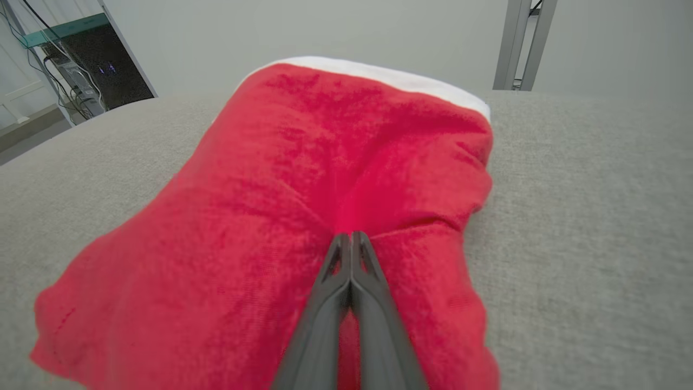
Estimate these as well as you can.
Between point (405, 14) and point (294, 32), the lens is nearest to point (405, 14).
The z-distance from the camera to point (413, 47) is 0.517 m.
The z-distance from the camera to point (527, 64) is 0.466 m.
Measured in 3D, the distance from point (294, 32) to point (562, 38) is 0.517 m.
